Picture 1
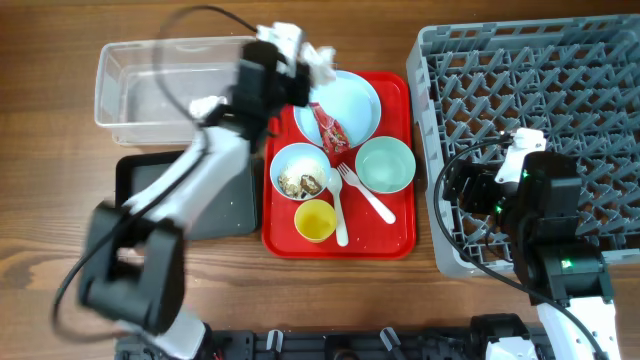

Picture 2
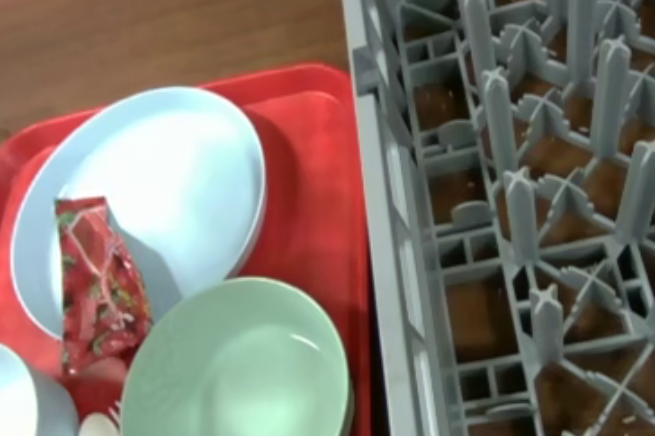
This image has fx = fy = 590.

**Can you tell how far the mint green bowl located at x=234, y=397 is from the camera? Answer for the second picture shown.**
Approximately 324 mm.

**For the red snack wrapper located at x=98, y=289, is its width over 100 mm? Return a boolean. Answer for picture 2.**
False

